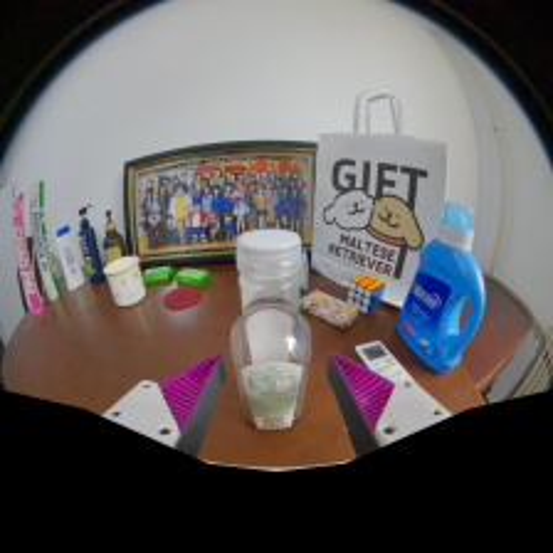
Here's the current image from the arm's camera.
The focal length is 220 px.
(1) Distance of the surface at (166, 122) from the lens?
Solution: 47.9 centimeters
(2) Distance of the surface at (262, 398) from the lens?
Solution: 15.5 centimeters
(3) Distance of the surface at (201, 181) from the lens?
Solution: 53.6 centimeters
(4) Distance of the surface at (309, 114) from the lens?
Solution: 54.4 centimeters
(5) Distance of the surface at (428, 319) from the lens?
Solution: 25.6 centimeters
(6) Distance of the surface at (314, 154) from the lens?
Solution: 53.6 centimeters
